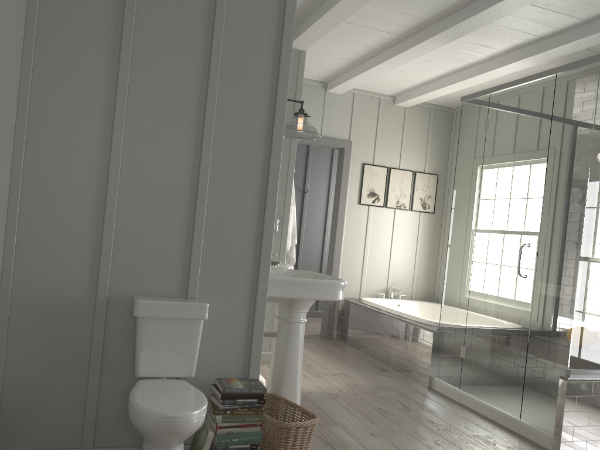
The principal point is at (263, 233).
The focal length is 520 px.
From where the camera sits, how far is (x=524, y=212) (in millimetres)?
3460

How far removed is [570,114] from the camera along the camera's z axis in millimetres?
3192

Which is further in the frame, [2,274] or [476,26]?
[476,26]

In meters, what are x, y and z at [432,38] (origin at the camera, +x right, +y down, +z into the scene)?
(1.27, -1.46, 3.89)

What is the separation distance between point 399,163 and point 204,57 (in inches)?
157

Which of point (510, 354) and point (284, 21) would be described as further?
point (510, 354)

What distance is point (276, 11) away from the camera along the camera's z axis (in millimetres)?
2495

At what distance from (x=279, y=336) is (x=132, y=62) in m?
1.66

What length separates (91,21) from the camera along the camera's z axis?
2238 mm

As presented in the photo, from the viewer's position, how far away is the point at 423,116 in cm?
600

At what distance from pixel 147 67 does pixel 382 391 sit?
9.55 feet

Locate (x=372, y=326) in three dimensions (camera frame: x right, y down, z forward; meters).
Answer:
(1.06, 0.91, 5.05)

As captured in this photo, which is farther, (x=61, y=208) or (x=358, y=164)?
(x=358, y=164)

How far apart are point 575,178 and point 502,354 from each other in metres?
1.25

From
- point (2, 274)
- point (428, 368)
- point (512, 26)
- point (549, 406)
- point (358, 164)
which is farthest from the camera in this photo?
point (358, 164)

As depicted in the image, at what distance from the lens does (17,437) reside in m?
2.21

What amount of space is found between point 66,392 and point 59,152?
1.04 m

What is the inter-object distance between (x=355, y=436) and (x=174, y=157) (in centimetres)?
190

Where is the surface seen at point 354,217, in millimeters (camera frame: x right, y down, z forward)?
(1016, -179, 5780)

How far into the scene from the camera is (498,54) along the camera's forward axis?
4312 mm

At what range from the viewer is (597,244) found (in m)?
3.07

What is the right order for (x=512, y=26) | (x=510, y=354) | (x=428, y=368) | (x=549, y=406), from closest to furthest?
1. (x=549, y=406)
2. (x=510, y=354)
3. (x=512, y=26)
4. (x=428, y=368)

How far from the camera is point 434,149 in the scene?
6.07 meters
